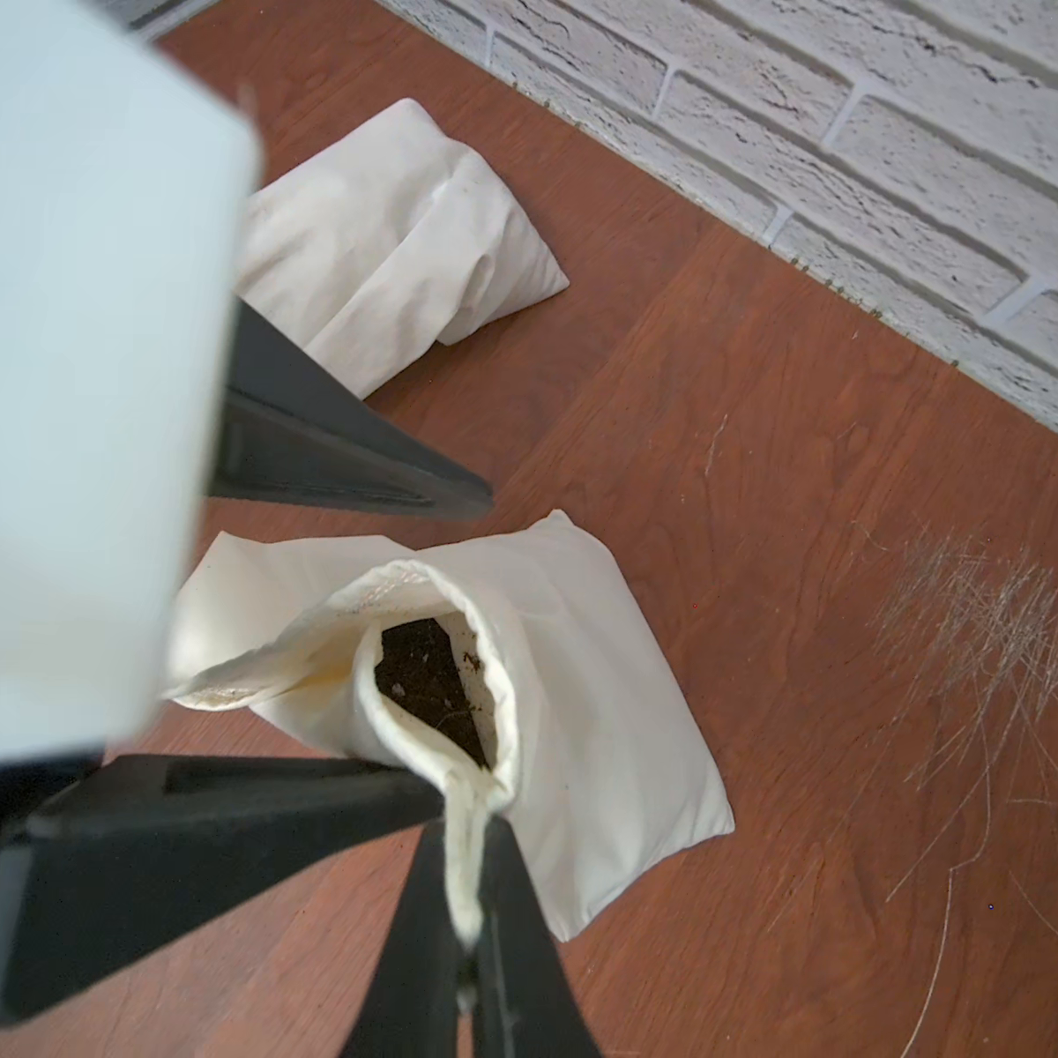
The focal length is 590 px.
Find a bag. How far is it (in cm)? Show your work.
Position in the image: (391, 251)
Edges: (317, 154), (438, 341)
Apparent size = sqrt((438 - 317)**2 + (341 - 154)**2) = 223 px
True size ~ 14.5 cm
Distance from the camera = focal length * true size / apparent size = 590 * 14.5 / 223 = 38.4 cm
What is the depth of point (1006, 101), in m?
0.375
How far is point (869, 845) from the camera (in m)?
0.342
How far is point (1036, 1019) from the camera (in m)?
0.316
